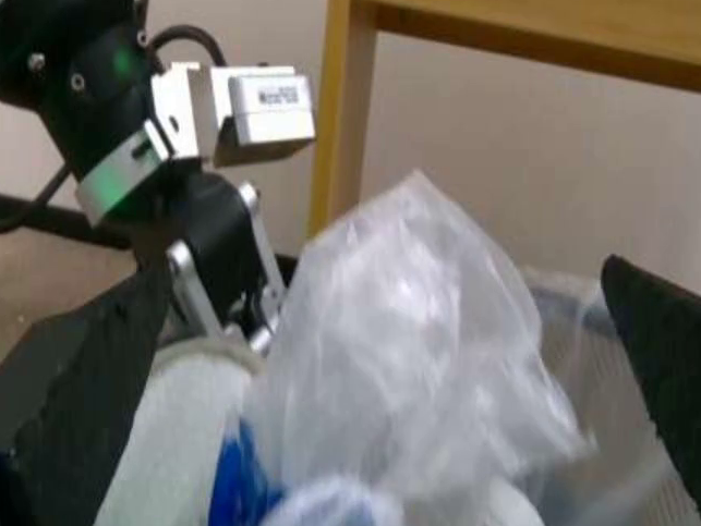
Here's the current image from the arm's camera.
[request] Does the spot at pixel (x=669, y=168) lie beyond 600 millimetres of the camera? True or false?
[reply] True
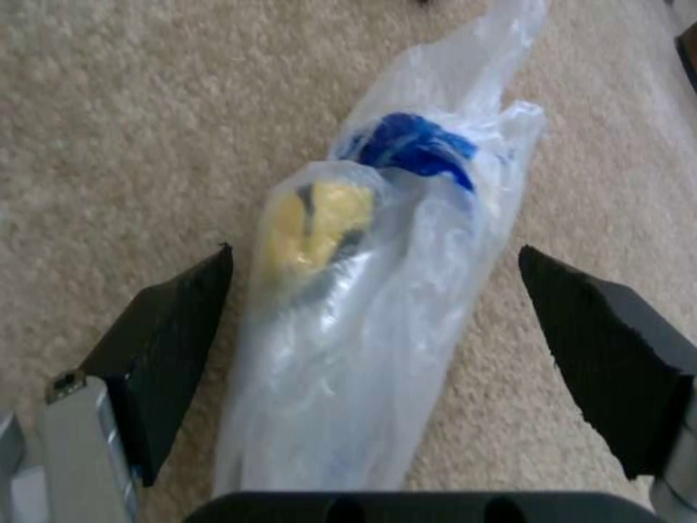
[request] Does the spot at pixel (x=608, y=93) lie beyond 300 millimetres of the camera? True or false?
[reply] True
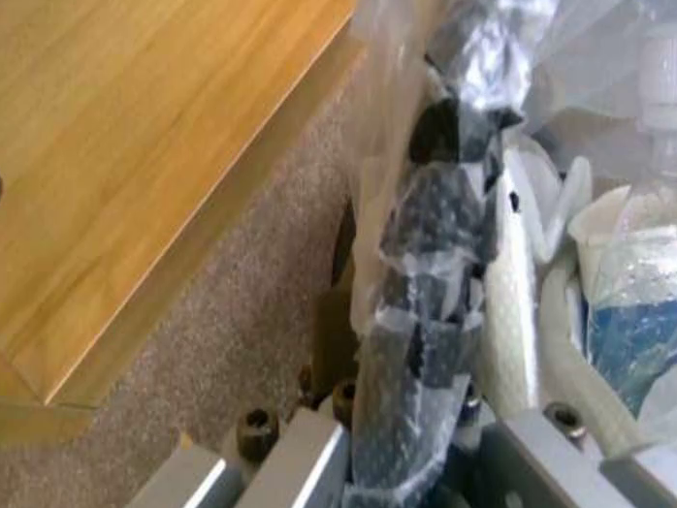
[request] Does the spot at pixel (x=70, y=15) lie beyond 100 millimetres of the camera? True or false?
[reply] True
